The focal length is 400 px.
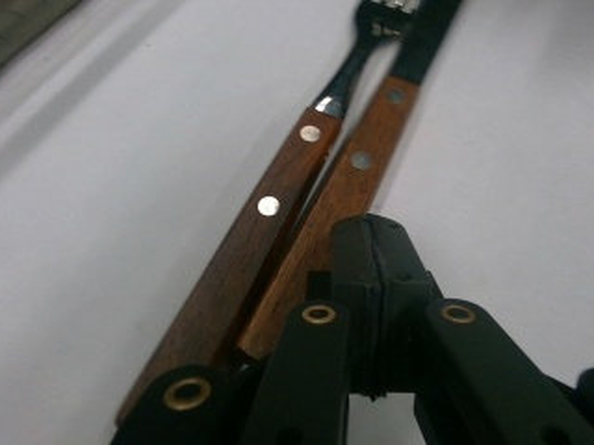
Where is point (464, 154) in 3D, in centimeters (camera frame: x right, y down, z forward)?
(5.3, -2.1, 12.3)

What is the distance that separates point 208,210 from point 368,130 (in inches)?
2.04

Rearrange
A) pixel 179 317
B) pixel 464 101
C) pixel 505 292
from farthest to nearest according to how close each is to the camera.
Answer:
1. pixel 464 101
2. pixel 505 292
3. pixel 179 317

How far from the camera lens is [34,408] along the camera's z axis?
0.10m

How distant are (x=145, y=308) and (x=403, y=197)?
0.08 metres

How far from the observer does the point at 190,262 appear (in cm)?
11.2

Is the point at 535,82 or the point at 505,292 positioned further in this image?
the point at 535,82

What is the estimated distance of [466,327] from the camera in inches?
2.45

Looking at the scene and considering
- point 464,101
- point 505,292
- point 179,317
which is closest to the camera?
point 179,317

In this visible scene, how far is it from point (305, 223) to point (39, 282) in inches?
2.92

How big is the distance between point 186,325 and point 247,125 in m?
0.07

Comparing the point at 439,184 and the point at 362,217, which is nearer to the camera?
the point at 362,217

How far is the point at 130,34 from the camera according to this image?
14.8 cm

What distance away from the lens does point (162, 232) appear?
0.379ft

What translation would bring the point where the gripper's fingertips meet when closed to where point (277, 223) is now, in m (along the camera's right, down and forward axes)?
(-0.023, -0.006, -0.015)

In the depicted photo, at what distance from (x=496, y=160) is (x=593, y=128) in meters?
0.04

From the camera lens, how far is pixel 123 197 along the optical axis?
121mm

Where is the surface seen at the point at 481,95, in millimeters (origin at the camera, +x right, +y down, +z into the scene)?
(63, -43, 133)

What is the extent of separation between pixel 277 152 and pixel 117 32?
0.276 feet

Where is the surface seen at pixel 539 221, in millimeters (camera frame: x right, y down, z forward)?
(71, 0, 113)

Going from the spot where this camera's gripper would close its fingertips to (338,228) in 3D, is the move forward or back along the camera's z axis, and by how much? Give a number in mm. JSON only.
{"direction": "back", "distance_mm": 23}

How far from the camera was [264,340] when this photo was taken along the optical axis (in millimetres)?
81

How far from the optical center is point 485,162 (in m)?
0.12

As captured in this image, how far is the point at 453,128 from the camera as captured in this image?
127 mm

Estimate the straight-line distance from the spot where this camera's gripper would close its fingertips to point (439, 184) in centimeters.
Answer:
3.1

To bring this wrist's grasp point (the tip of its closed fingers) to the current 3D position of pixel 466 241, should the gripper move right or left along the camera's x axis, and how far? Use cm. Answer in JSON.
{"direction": "right", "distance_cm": 3.0}

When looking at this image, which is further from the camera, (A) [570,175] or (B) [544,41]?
(B) [544,41]
